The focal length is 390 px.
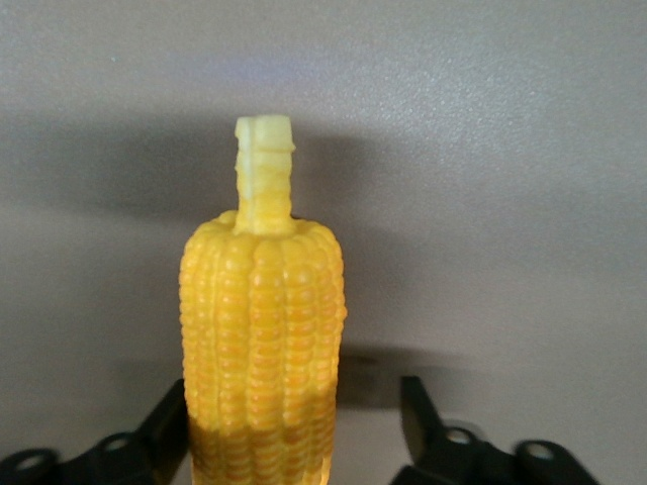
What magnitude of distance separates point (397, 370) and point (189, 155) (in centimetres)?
11.3

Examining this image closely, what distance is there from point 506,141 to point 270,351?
0.104 metres

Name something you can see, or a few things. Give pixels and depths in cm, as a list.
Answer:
- corn (261, 324): 10.1 cm

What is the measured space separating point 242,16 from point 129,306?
0.112 meters

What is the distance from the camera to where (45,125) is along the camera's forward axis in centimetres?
13.4

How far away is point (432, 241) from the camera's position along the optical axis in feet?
0.467

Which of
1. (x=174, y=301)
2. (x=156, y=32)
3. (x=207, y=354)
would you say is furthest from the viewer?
(x=174, y=301)

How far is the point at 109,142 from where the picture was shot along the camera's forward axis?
135 mm

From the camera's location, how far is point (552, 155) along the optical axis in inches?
5.27

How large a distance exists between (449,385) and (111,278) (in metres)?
0.139

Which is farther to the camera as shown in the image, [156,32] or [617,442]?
[617,442]

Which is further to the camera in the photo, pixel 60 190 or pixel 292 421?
pixel 60 190

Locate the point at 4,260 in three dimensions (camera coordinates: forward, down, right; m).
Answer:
(0.146, 0.006, -0.122)

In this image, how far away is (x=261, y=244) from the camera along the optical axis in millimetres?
103

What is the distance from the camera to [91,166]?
0.137 m

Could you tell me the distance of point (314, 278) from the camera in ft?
0.339

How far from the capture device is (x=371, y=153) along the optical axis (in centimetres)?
13.5

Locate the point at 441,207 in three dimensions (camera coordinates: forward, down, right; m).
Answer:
(0.139, -0.013, 0.041)
